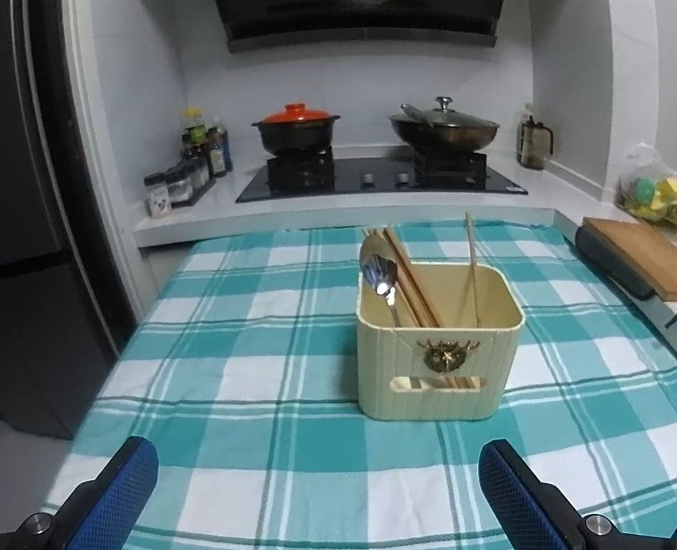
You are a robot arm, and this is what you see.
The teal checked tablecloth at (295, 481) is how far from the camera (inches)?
12.7

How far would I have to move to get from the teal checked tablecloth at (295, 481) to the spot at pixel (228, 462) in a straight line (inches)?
2.9

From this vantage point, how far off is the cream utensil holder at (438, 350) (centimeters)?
33.2

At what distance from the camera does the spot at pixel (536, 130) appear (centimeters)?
114.9

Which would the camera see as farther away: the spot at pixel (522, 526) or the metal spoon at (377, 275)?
metal spoon at (377, 275)

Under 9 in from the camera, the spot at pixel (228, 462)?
No.

